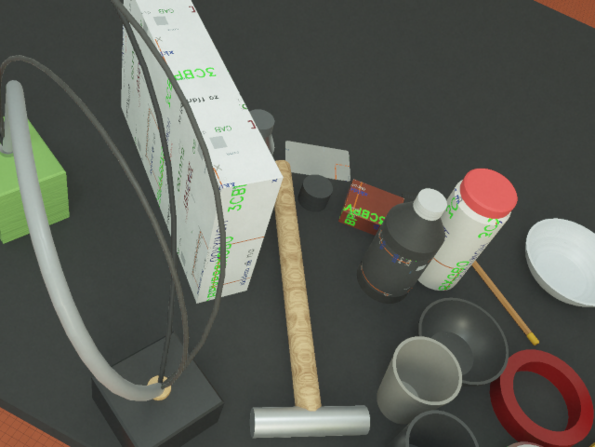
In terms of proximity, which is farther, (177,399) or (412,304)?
(412,304)

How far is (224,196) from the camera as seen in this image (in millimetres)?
531

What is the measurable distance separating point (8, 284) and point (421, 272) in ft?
1.38

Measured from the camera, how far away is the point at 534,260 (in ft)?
2.64

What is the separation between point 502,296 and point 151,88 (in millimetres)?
487

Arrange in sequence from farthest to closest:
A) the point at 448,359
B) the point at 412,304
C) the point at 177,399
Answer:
the point at 412,304 > the point at 448,359 > the point at 177,399

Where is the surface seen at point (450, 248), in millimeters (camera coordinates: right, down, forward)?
(163, 26, 683)

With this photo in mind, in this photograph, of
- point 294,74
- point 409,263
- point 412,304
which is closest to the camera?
point 409,263

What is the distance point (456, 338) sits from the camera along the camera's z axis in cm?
70.9

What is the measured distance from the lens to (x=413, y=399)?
1.886 ft

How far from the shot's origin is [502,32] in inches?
44.40

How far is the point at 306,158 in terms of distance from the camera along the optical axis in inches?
32.58

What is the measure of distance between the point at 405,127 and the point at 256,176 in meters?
0.43

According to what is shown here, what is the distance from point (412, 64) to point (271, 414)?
2.073 ft

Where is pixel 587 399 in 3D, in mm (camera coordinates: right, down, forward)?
(306, 185, 676)

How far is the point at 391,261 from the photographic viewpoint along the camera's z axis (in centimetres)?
66.4

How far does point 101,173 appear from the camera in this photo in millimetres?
738

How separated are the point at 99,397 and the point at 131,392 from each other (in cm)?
10.8

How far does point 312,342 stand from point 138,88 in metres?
0.34

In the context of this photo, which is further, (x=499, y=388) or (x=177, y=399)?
(x=499, y=388)

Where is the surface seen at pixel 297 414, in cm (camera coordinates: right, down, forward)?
(0.0, 17.6, 59.0)

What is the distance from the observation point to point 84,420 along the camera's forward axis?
22.41 inches
